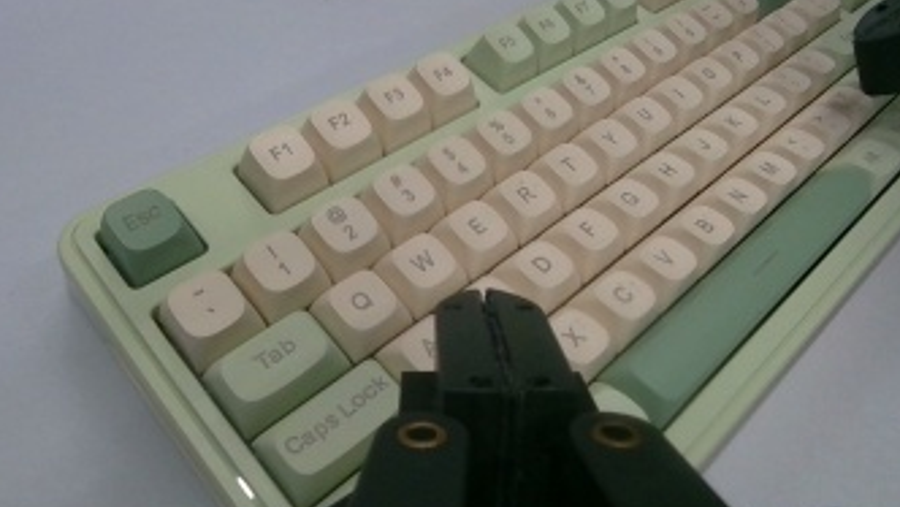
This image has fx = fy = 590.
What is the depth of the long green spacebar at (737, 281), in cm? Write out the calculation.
Physical size: about 1.8 cm
Edges: (719, 264), (769, 313)
Size in pixels = sqrt((769 - 719)^2 + (313 - 264)^2) = 70 px
Distance from the camera = focal length * physical size / size in pixels = 590 * 1.8 / 70 = 15.2 cm
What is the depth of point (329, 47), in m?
0.241
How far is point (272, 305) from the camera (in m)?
0.134
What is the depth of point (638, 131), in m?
0.181
